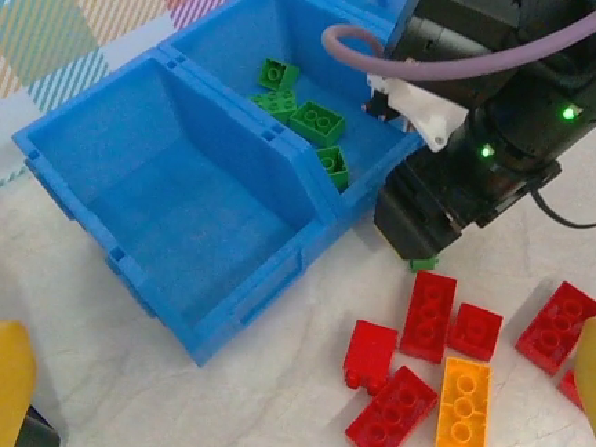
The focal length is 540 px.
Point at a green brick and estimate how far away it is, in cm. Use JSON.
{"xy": [316, 123], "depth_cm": 55.3}
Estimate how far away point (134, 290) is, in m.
0.383
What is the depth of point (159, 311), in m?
0.372
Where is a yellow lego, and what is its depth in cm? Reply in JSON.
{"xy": [464, 411], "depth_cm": 37.1}
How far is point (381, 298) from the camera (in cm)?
44.9
